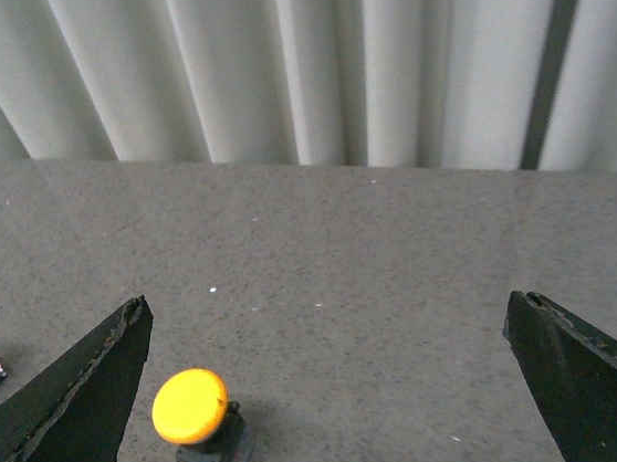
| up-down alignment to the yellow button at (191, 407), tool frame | down 0.127 meters |
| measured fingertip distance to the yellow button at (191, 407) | 0.152 meters |
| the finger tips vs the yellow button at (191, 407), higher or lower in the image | higher |
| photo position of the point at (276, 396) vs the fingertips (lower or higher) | lower |
